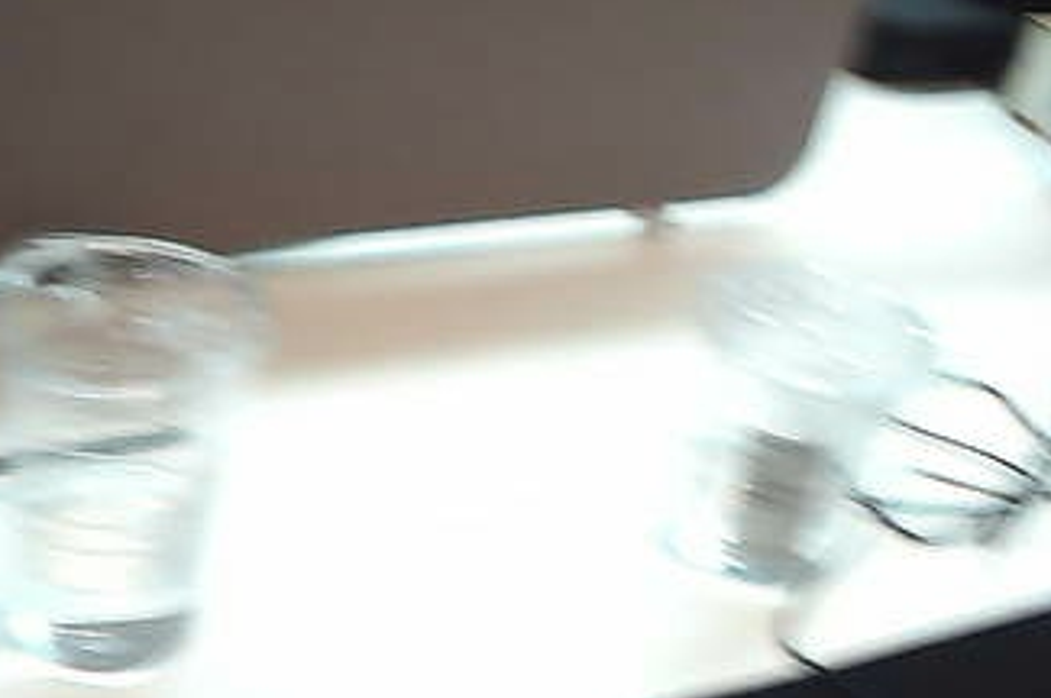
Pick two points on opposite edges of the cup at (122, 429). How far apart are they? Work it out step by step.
Real span ≈ 16.0 cm
Edges: (122, 237), (122, 676)
Apparent span = 676 − 237 = 439 px
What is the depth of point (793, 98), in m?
0.850
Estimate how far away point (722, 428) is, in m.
0.596
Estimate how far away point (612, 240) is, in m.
0.877
